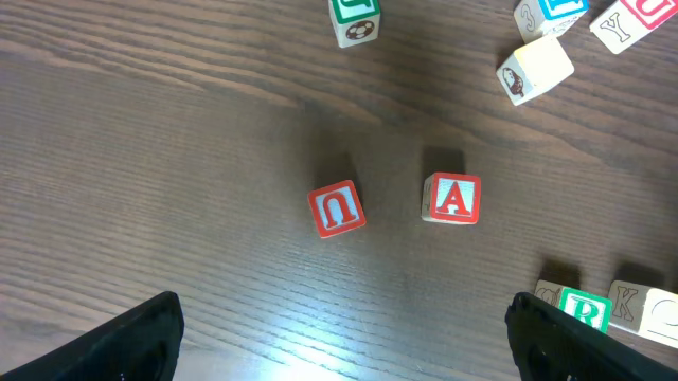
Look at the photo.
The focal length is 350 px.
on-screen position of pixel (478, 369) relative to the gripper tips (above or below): Below.
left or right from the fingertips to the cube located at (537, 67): Right.
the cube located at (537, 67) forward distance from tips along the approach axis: 164 mm.
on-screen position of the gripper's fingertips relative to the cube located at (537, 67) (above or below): Below.
